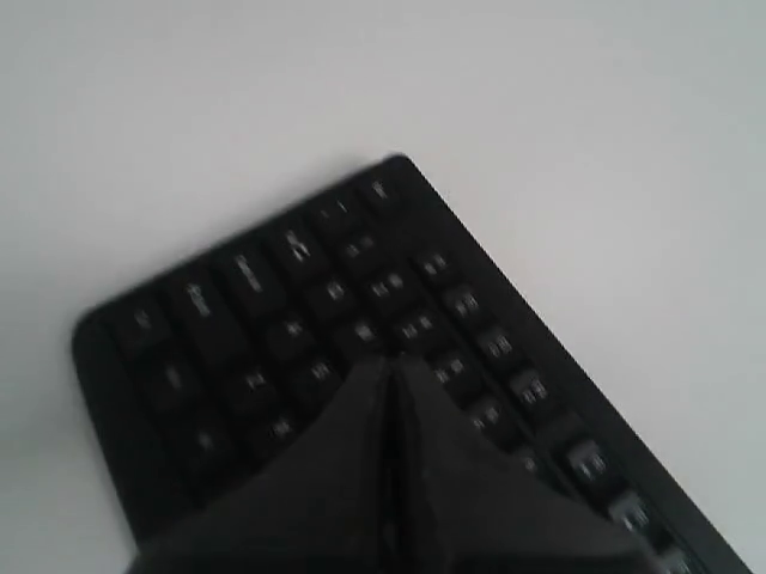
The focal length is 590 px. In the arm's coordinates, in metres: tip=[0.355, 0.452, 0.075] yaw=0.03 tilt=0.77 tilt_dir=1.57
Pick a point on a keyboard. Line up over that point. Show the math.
Keyboard: pixel (208, 365)
Where the gripper would land: (372, 465)
Error right in the image ≈ -0.055 m
Error up in the image ≈ 0.030 m
Image right, in the arm's axes = (cos(yaw), sin(yaw)) = (cos(0.03), sin(0.03)) = (1.000, 0.030)
Image up, in the arm's axes = (-sin(yaw), cos(yaw)) = (-0.030, 1.000)
Move = error right × image right + error up × image up = -0.055 × (1.000, 0.030) + 0.030 × (-0.030, 1.000) = (-0.056, 0.028) m
Goal = tip + move = (0.355, 0.452) + (-0.056, 0.028) = (0.299, 0.480) m
Length of the move = √((-0.056)² + 0.028²) = 0.063 m
Lined up before the move (within 0.02 m)? 0.063 ≥ 0.02, so no
